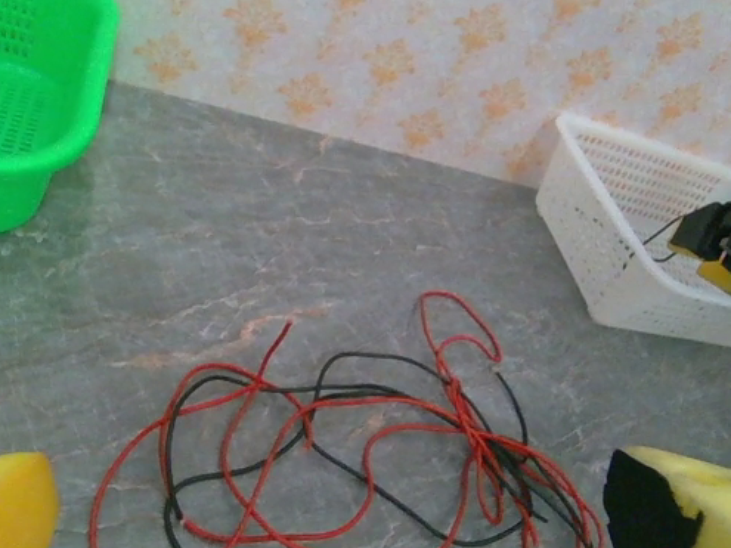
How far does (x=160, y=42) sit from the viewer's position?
1.725 ft

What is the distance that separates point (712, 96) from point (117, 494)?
0.749 meters

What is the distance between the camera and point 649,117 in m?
0.714

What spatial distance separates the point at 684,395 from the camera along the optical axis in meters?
0.611

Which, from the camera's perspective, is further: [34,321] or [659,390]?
[659,390]

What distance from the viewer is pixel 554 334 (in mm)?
582

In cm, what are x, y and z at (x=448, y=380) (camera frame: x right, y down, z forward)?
(6.3, 8.3, 46.0)

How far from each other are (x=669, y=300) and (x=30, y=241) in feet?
1.773

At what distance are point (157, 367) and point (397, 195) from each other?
33.3cm

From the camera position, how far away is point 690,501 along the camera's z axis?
76 mm

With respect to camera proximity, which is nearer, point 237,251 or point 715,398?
point 237,251

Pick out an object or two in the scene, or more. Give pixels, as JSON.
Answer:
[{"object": "cables", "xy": [356, 457]}]

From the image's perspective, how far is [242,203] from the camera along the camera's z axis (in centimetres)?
50.9

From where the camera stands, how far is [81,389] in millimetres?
342

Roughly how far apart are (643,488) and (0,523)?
91mm

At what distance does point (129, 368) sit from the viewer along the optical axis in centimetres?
36.4

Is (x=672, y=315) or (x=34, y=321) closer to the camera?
(x=34, y=321)

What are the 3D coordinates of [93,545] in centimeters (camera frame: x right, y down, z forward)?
(-14.1, 14.1, 29.2)
